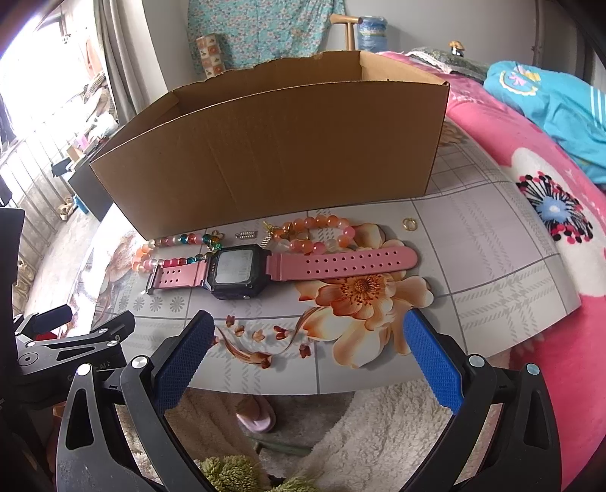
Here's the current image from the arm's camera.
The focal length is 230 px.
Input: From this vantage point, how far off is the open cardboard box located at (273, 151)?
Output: 186 mm
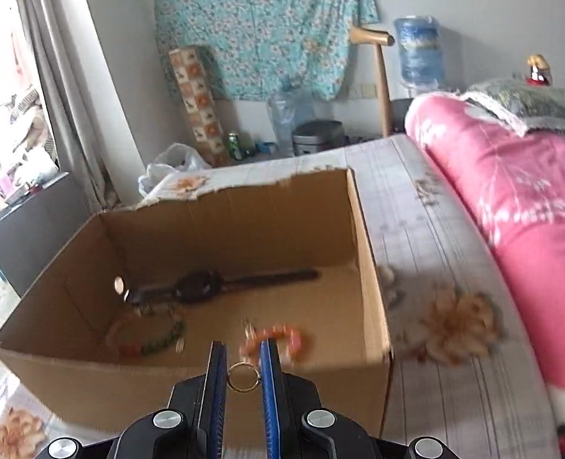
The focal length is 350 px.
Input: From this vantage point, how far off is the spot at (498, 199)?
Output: 384 mm
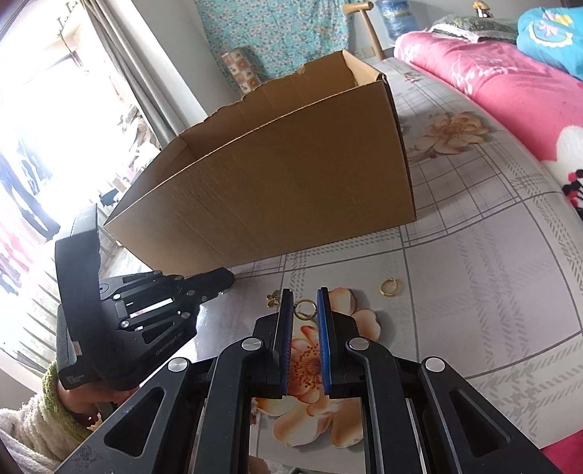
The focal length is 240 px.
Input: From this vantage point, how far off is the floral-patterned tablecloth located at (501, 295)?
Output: 96 mm
